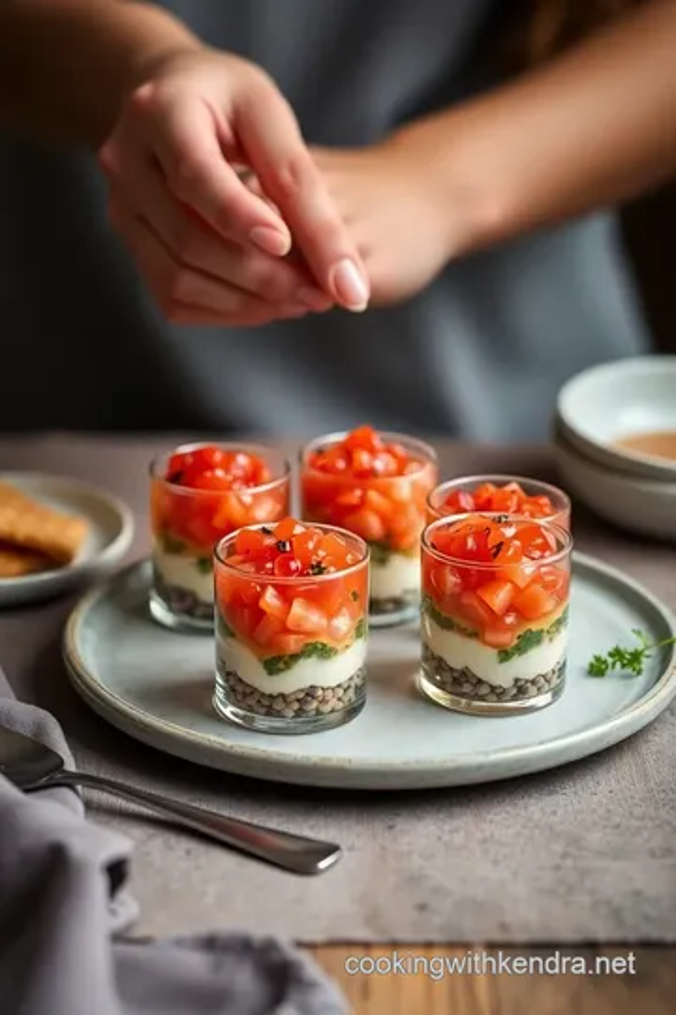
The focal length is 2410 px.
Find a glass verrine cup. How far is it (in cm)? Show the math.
Location: (291, 626)
Endpoints: (288, 732), (293, 519)
Apparent size = sqrt((293 - 288)^2 + (732 - 519)^2) = 213 px
Actual size: about 7.7 cm
Distance = focal length * actual size / apparent size = 2410 * 7.7 / 213 = 87.1 cm
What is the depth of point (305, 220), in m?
0.989
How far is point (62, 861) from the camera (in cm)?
75.3
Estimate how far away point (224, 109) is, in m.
1.008
